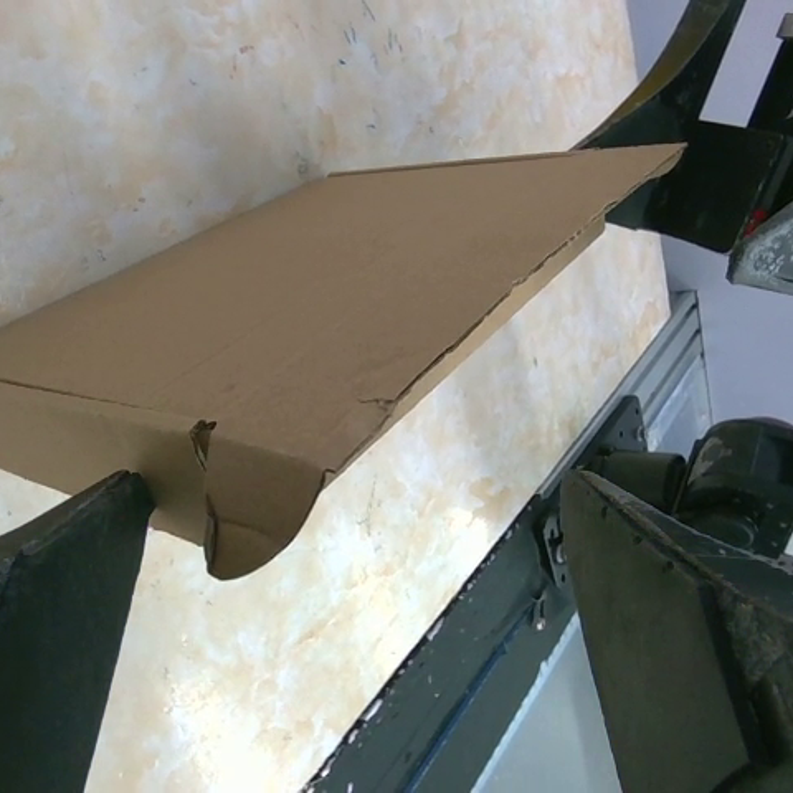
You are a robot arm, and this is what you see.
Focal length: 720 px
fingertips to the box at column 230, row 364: 0.038 meters
